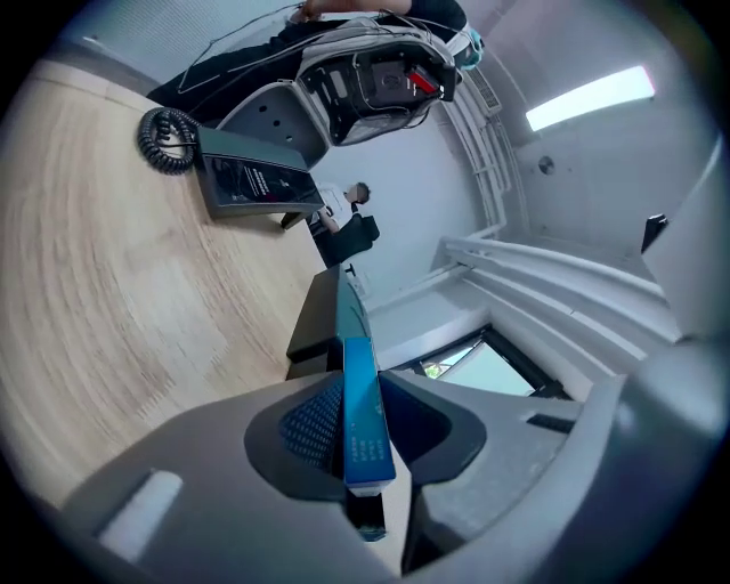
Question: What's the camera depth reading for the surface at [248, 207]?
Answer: The depth is 0.16 m.

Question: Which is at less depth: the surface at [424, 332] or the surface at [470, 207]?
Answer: The surface at [424, 332] is in front.

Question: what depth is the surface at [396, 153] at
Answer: 2.00 m or so.

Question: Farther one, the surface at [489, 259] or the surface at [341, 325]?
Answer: I think the surface at [489, 259].

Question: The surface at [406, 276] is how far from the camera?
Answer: Looks like 2.64 m.

